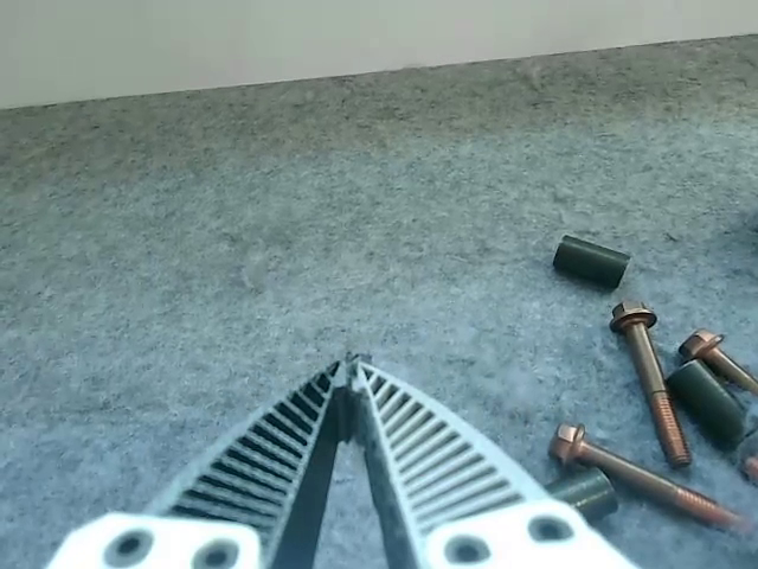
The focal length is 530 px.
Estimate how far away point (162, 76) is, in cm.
44.3
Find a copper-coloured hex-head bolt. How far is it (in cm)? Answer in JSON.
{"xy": [570, 447], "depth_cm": 21.3}
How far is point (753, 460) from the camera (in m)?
0.21
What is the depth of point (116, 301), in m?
0.30
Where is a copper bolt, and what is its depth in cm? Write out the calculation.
Pixel: (633, 317)
Opposite edges: (624, 301), (691, 459)
Apparent size = sqrt((691 - 624)**2 + (459 - 301)**2) = 172 px
Actual size ~ 7.4 cm
Depth = focal length * actual size / apparent size = 530 * 7.4 / 172 = 22.8 cm
